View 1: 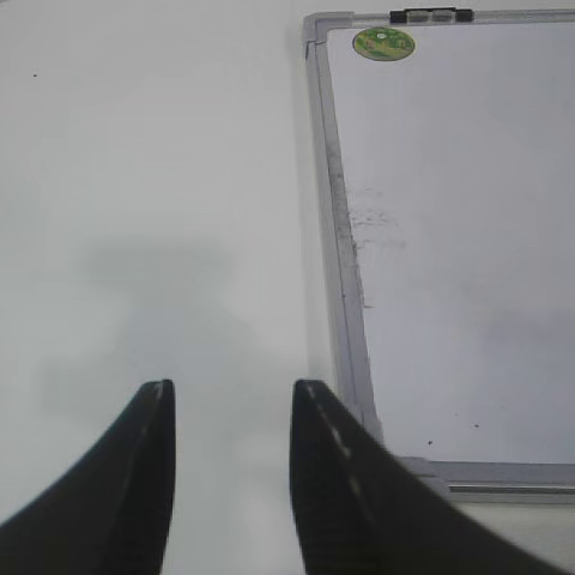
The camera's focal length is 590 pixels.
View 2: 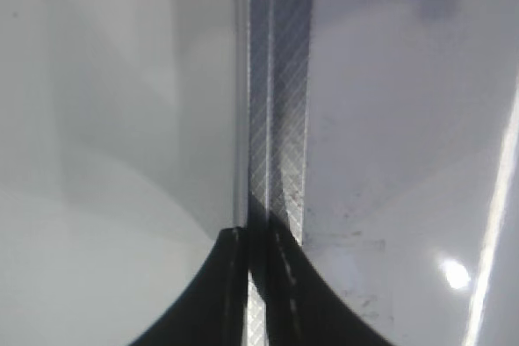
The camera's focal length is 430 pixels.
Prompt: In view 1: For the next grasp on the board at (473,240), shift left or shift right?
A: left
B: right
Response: B: right

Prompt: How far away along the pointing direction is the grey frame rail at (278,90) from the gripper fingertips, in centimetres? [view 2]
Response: 1.8 cm

